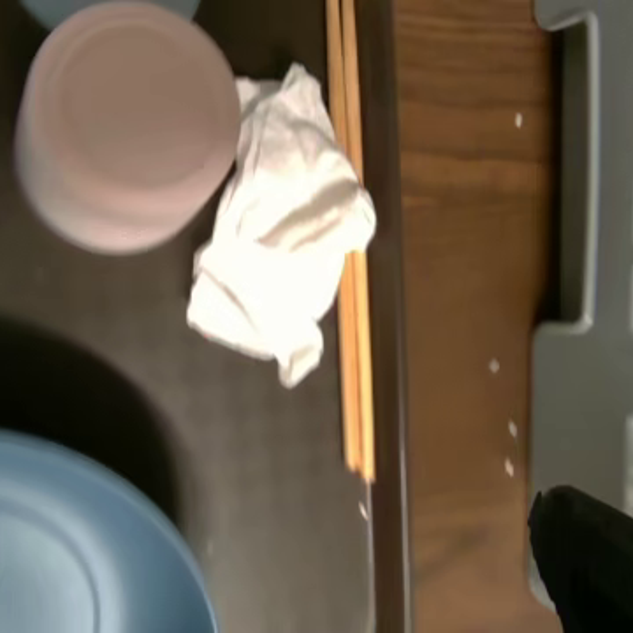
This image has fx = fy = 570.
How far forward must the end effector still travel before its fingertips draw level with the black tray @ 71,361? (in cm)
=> 13.0 cm
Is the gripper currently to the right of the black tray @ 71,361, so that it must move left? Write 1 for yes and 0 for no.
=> 1
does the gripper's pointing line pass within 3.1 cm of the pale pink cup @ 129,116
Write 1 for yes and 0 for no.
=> 0
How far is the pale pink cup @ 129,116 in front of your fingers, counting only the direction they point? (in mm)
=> 87 mm
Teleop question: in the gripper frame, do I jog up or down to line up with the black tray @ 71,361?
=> down
